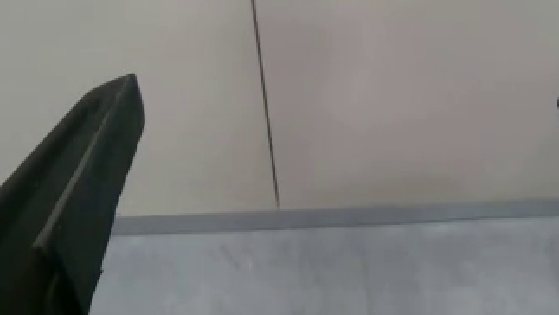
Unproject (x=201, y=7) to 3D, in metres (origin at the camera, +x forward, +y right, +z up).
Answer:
(0.538, -0.074, 0.143)

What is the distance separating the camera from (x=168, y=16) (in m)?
0.545

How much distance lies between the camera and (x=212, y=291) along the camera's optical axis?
0.812 meters

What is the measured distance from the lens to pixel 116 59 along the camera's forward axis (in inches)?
23.00

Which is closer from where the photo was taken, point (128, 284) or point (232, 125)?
point (232, 125)

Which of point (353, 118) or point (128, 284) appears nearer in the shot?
point (353, 118)

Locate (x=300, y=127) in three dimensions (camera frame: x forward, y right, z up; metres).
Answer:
(0.647, 0.025, 0.035)

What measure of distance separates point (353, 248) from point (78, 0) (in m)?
0.501

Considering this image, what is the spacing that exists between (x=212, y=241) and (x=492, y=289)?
404 millimetres

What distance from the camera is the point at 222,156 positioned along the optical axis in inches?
26.93

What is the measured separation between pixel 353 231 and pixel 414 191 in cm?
14.4

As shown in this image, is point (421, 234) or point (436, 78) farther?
point (421, 234)

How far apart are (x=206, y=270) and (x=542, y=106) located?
49.9cm

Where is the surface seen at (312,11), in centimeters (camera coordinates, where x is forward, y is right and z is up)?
(53.8, 3.2, 14.1)

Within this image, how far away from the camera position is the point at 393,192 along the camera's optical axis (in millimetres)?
734

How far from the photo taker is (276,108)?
62.6 centimetres

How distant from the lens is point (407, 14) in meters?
0.542

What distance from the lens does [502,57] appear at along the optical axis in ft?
1.896

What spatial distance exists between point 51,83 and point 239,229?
362mm

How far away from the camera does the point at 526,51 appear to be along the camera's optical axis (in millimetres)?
572

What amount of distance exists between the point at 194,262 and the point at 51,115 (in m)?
0.304
